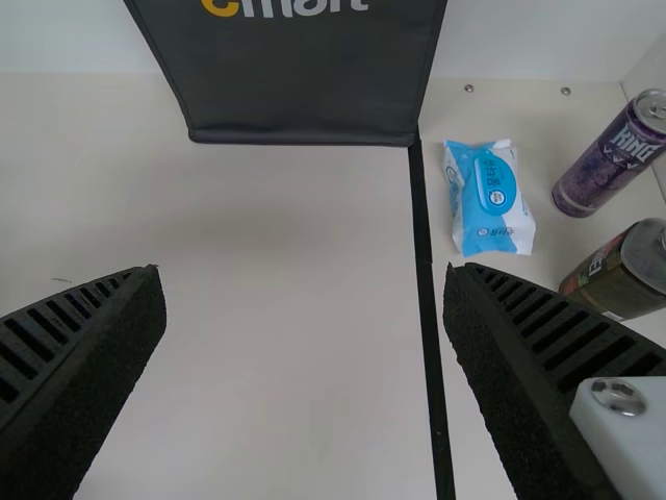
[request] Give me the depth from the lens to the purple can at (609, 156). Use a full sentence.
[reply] The distance between the camera and the purple can at (609, 156) comes out to 41.0 centimeters.
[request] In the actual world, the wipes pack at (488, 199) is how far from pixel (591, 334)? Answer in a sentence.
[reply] In the real scene, the wipes pack at (488, 199) and pixel (591, 334) are separated by 38.9 centimeters, point to point.
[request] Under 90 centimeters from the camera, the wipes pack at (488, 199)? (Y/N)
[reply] Y
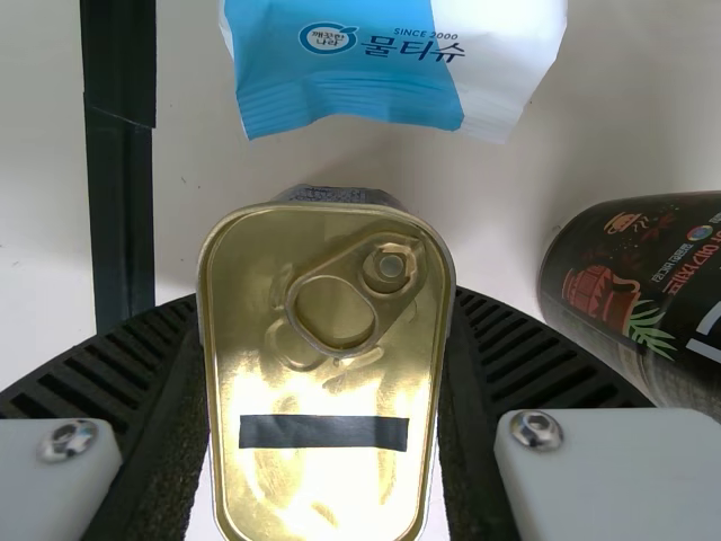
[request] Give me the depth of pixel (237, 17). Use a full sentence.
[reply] The distance between the camera and pixel (237, 17) comes out to 9.5 centimeters.
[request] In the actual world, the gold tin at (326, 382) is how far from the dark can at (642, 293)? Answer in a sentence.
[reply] In the real scene, the gold tin at (326, 382) and the dark can at (642, 293) are separated by 8.7 centimeters, point to point.
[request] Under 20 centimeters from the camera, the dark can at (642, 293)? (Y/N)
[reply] Y
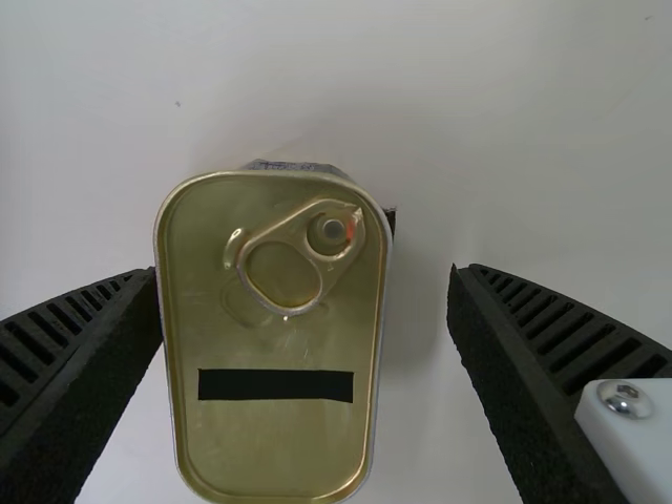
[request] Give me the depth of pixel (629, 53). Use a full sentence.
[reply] The distance between the camera and pixel (629, 53) comes out to 13.0 centimeters.
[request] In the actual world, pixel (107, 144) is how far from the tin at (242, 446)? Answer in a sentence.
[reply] In the real scene, pixel (107, 144) and the tin at (242, 446) are separated by 10.8 centimeters, point to point.
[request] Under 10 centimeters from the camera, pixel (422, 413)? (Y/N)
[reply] N
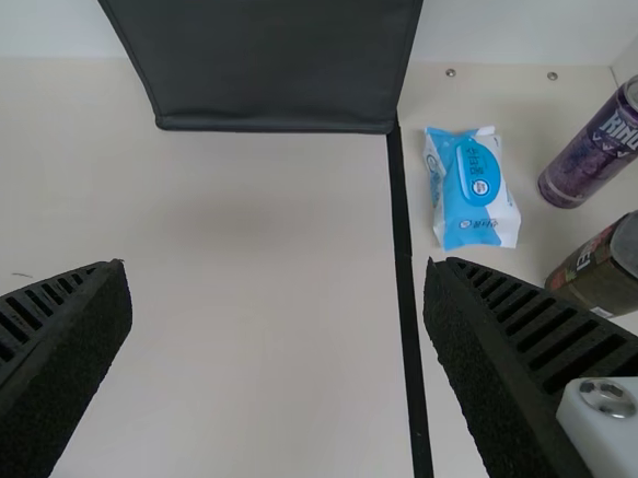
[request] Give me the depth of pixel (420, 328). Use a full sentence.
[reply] The distance between the camera and pixel (420, 328) comes out to 44.2 centimeters.
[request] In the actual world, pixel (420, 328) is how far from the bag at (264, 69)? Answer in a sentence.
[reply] In the real scene, pixel (420, 328) and the bag at (264, 69) are separated by 31.8 centimeters, point to point.
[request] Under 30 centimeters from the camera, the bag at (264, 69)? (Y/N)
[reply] N
